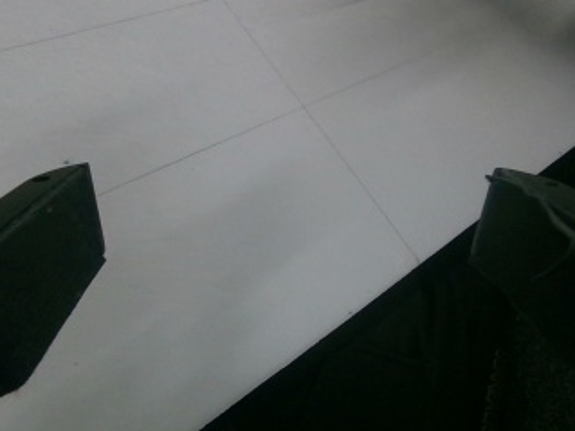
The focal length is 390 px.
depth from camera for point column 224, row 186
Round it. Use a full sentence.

Along the camera's viewing axis, point column 224, row 186 is 0.19 metres out.

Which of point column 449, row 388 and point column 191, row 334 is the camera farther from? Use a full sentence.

Seen from the camera, of point column 449, row 388 and point column 191, row 334 the further one is point column 449, row 388.

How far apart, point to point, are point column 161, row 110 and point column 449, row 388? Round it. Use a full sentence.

The distance separating point column 161, row 110 and point column 449, row 388 is roughly 0.20 metres.

